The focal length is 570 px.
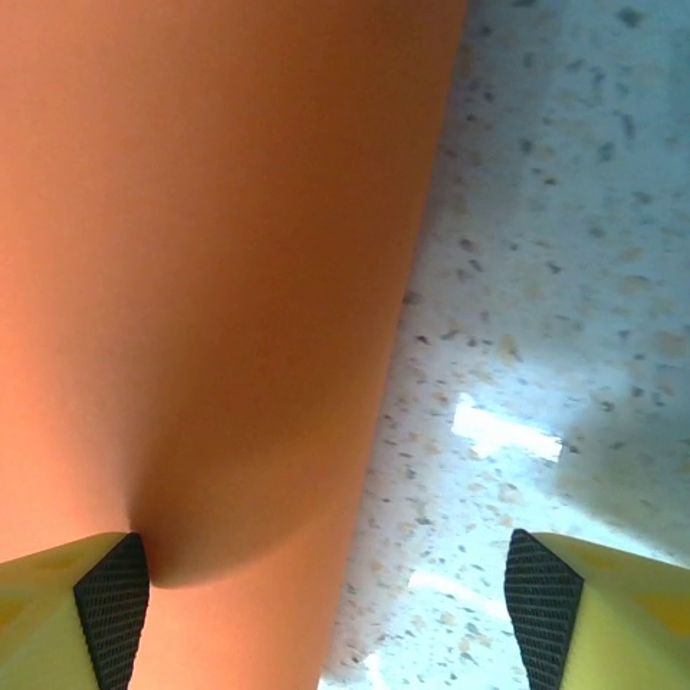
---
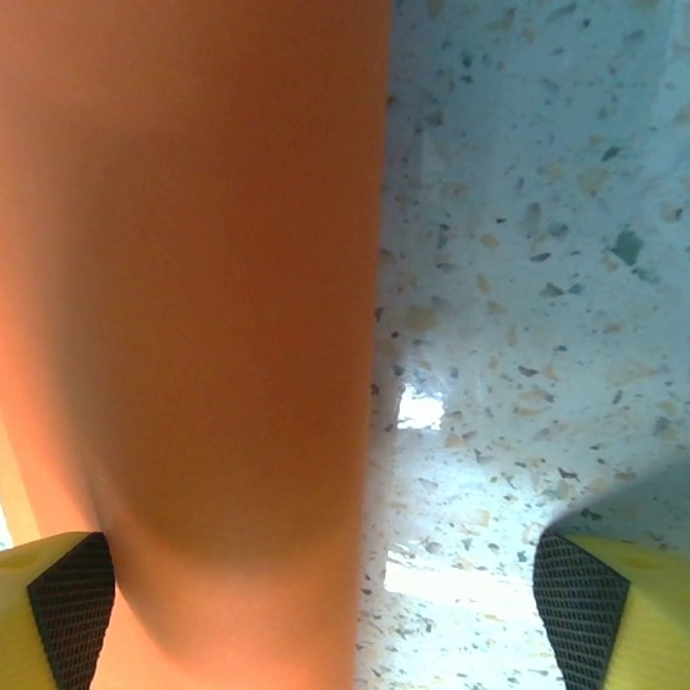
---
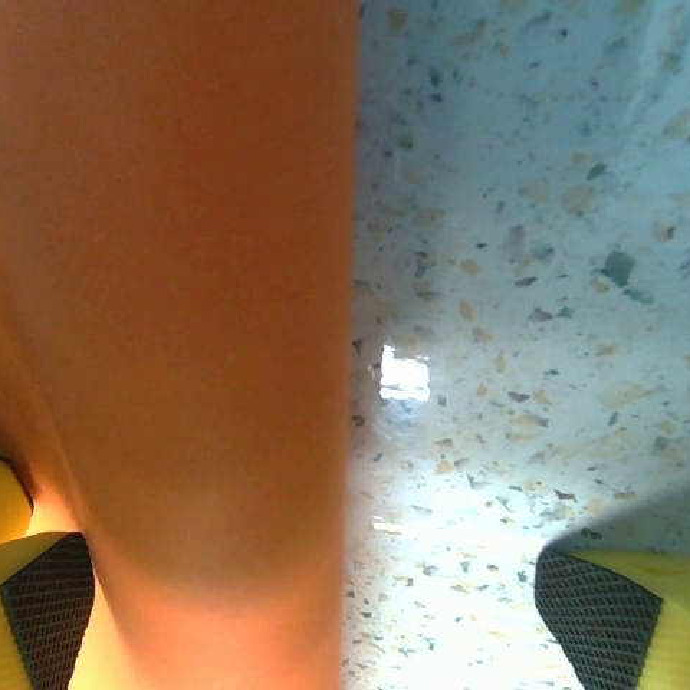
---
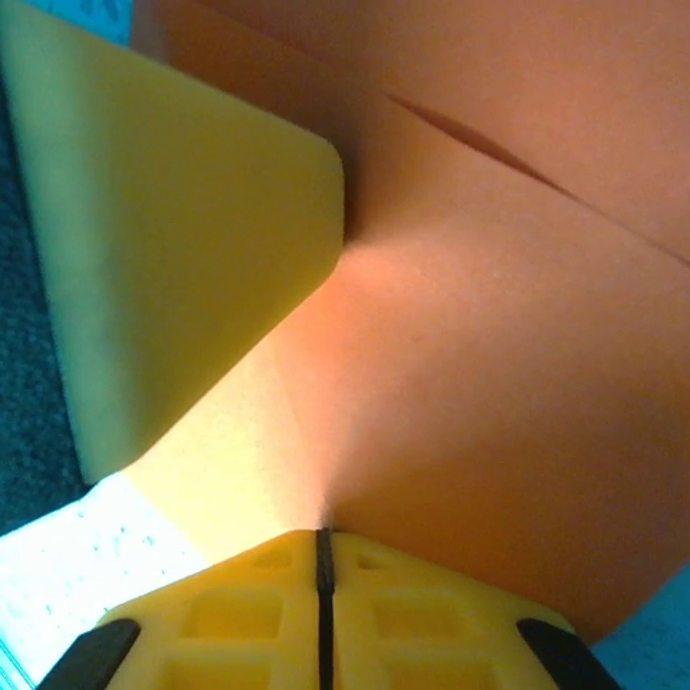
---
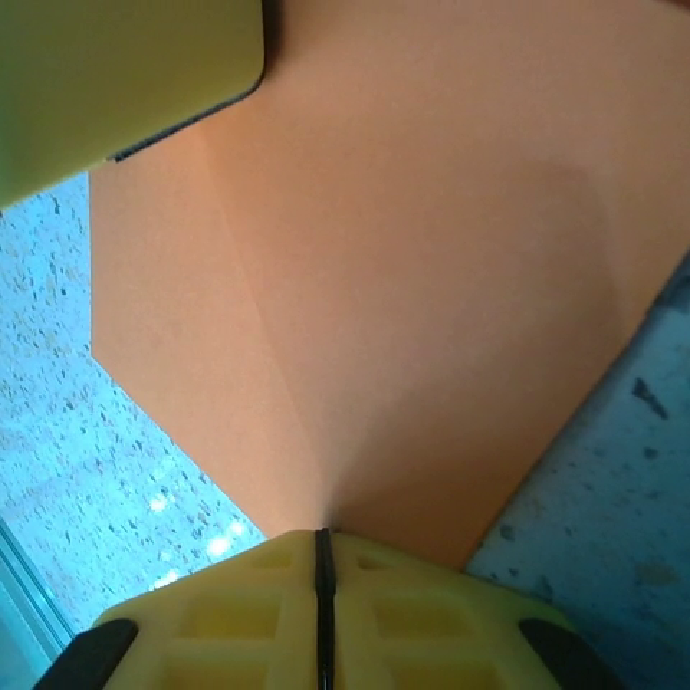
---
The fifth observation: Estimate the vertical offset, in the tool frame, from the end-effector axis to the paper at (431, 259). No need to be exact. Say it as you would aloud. up by five centimetres
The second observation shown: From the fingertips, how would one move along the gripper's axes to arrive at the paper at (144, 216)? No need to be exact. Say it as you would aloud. left by two centimetres, up by six centimetres, forward by one centimetre
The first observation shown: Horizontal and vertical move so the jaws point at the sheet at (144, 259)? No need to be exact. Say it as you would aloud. left by two centimetres, up by five centimetres
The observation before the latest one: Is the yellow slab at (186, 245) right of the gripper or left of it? left
